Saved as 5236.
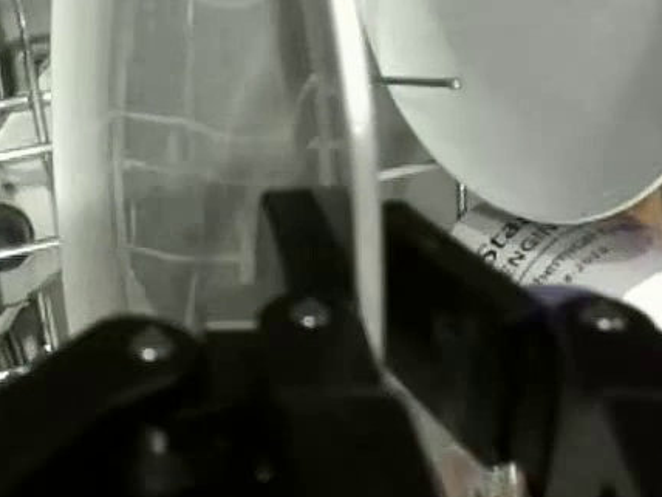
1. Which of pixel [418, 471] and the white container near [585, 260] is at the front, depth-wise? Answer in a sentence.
In the depth comparison of pixel [418, 471] and the white container near [585, 260], the closer one is pixel [418, 471].
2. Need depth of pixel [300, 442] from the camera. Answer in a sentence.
Seen from the camera, pixel [300, 442] lies at a depth of 4.0 inches.
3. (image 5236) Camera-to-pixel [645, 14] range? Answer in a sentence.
Measured from the camera, pixel [645, 14] is 14.4 inches away.
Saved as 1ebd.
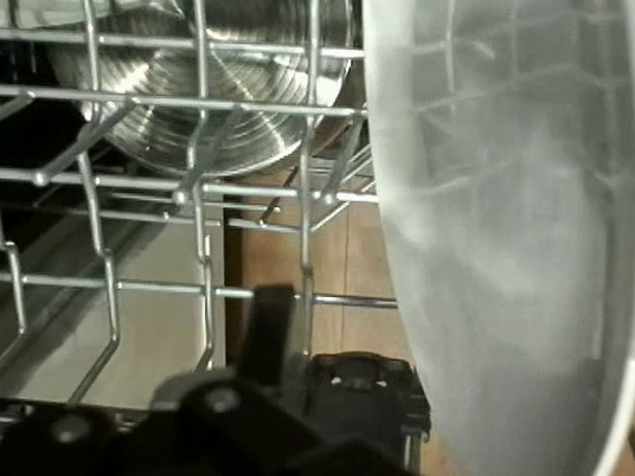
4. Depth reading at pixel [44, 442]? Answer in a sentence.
Measured from the camera, pixel [44, 442] is 4.2 inches away.
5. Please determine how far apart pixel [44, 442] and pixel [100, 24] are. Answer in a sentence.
A string stretched from pixel [44, 442] to pixel [100, 24] would measure 11.0 inches.
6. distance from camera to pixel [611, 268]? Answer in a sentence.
Seen from the camera, pixel [611, 268] lies at a depth of 5.7 inches.
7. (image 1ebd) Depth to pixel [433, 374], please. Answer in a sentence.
The z-distance from the camera to pixel [433, 374] is 10.7 inches.
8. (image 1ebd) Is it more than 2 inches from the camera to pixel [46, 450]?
yep
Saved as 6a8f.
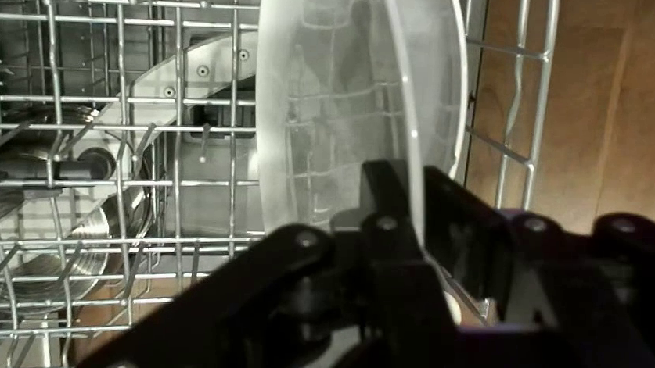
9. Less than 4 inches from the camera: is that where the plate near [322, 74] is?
nope
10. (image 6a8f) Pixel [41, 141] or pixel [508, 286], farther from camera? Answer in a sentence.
Of the pair pixel [41, 141] and pixel [508, 286], the one farther out is pixel [41, 141].
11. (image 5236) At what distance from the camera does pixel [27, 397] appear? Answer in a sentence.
The depth of pixel [27, 397] is 4.4 inches.
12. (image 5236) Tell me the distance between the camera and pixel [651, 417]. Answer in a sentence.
The camera sees pixel [651, 417] at a depth of 4.3 inches.
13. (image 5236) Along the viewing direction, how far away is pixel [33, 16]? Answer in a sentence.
The distance from the camera to pixel [33, 16] is 17.8 inches.
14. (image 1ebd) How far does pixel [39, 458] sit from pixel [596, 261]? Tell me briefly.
Straight-line distance, pixel [596, 261] to pixel [39, 458]: 3.8 inches.
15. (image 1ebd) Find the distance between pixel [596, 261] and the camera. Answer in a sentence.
Seen from the camera, pixel [596, 261] lies at a depth of 6.0 inches.
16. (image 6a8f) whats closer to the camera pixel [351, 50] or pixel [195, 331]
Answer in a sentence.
Between pixel [195, 331] and pixel [351, 50], the nearer to the camera turns out to be pixel [195, 331].
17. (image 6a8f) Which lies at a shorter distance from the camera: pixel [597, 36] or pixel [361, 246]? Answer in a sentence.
The nearer to the camera, of pixel [597, 36] and pixel [361, 246], is pixel [361, 246].
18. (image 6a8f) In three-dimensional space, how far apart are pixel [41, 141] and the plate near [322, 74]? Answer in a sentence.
The plate near [322, 74] lies at a distance from pixel [41, 141] of about 11.3 inches.
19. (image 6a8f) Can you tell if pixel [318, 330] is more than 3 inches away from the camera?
yep
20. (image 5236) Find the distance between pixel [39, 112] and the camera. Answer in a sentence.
Pixel [39, 112] has a depth from the camera of 17.6 inches.
